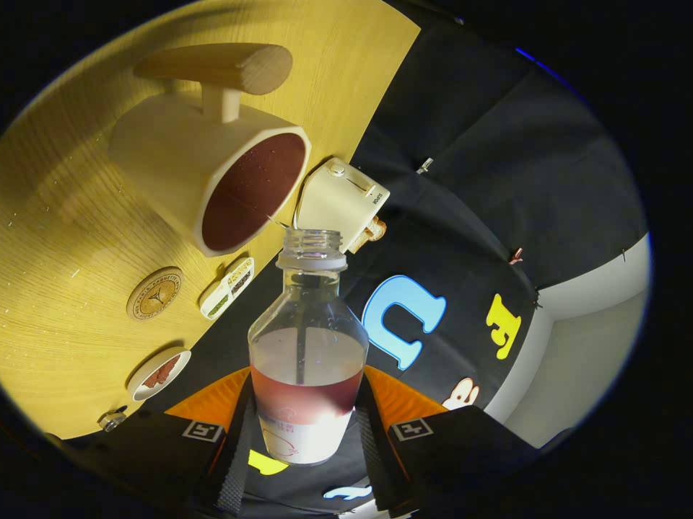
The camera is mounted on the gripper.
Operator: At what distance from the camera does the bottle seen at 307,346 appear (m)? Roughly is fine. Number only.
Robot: 0.09
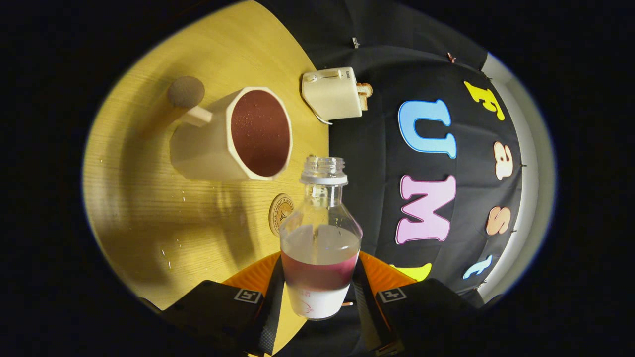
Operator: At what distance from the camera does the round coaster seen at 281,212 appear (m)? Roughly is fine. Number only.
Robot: 0.30
